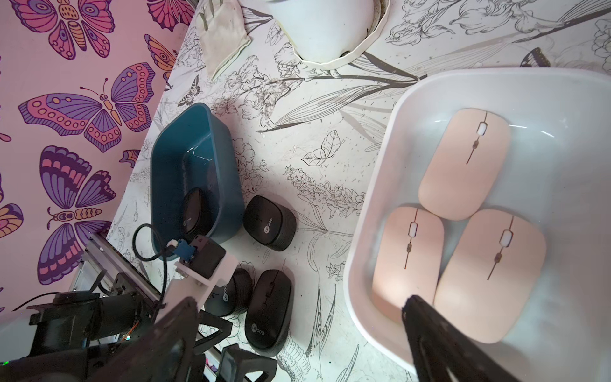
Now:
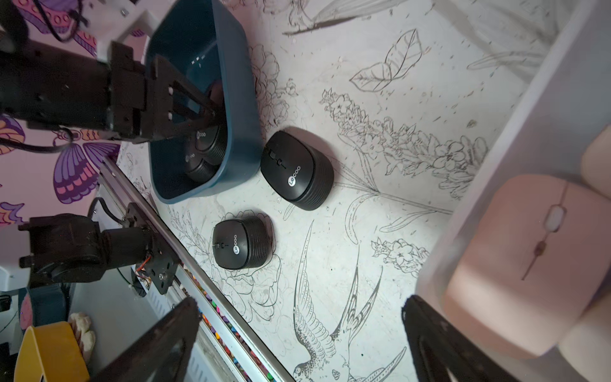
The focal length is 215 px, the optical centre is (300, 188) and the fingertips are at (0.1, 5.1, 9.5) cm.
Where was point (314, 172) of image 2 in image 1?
[282, 222]
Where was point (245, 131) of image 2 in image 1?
[232, 198]
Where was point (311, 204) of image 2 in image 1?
[281, 246]
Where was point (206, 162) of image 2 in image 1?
[200, 224]
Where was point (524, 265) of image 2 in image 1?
[403, 259]
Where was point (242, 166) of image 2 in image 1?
[230, 224]
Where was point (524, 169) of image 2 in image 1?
[397, 205]
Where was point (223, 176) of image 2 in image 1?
[215, 233]
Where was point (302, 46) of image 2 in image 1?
[270, 139]
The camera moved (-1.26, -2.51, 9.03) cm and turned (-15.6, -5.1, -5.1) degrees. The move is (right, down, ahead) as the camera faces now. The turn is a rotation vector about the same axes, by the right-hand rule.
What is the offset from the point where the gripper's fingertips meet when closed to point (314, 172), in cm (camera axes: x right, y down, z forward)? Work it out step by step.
Same point in image 1: (282, 222)
Lens distortion: small
Without the rotation = (282, 222) rotated by (15.6, 5.1, 5.1) degrees = (301, 162)
Disparity in x = 301 - 314 = -13 px
Pixels from centre = 301 - 300 = 1 px
Depth = (focal length × move right - pixels from centre × move ahead) / disparity = (215 × (-1.26) - 1 × 9.03) / (-13) = (-270.9 - 9.03) / (-13) = -279.93 / (-13) = 21.5 cm
Right of the camera = (x - centre x) × depth / focal length = (314 - 300) × 21.5 / 215 = 1.4 cm
Down from the camera = (y - centre y) × depth / focal length = (172 - 188) × 21.5 / 215 = -1.6 cm
From the fingertips = (right, down, depth) - fingertips = (1.4, -1.6, 21.5) - (0.1, 5.1, 9.5) = (1.3, -6.7, 12.0) cm
Is that point where the fingertips would close? no
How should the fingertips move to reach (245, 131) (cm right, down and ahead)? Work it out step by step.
Same point in image 1: (232, 198)
Lens distortion: small
Without the rotation = (232, 198) rotated by (15.6, 5.1, 5.1) degrees = (253, 134)
Disparity in x = 253 - 245 = 8 px, too small to triangulate
Depth by eye ≈ 23.5 cm
Right of the camera ≈ -6.0 cm
Down from the camera ≈ -5.7 cm
From the fingertips = (right, down, depth) - fingertips = (-6.0, -5.7, 23.5) - (0.1, 5.1, 9.5) = (-6.1, -10.8, 14.0) cm
Is that point where the fingertips would close? no
